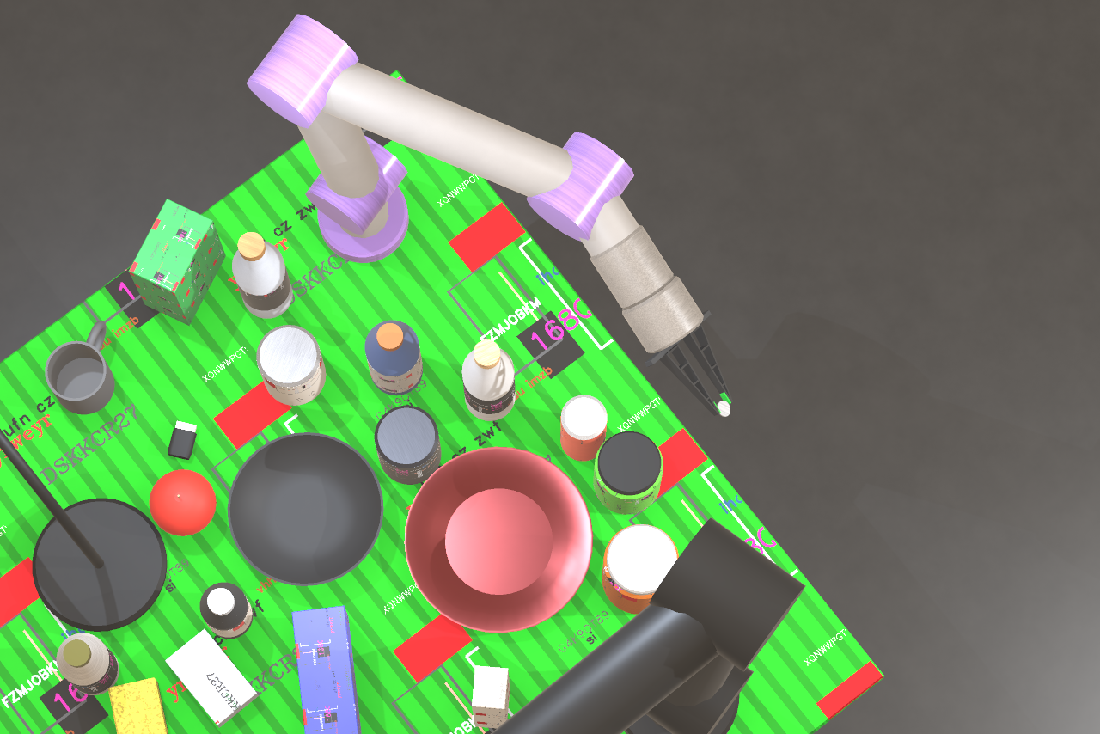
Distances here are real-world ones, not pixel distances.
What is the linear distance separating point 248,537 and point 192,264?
0.328m

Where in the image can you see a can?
(407,444)

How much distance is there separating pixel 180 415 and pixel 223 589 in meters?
0.263

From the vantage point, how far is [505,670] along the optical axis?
144.61 inches

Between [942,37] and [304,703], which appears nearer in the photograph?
[304,703]

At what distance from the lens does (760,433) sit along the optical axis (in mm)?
4563

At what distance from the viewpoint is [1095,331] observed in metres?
4.596

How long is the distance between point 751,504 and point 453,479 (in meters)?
0.747

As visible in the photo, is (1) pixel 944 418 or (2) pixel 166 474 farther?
(1) pixel 944 418

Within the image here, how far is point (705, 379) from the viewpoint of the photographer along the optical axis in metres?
4.580

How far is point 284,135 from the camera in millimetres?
4656

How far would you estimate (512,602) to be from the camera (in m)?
3.880

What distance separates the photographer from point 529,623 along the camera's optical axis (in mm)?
3864

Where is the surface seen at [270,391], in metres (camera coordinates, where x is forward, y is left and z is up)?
(3.911, 0.329, -0.029)

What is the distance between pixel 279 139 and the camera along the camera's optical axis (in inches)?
183.24

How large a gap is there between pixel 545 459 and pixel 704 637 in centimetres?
58.5

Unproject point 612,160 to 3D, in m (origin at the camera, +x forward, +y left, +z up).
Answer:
(3.594, -0.067, 0.224)

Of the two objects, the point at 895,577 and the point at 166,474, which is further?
the point at 895,577
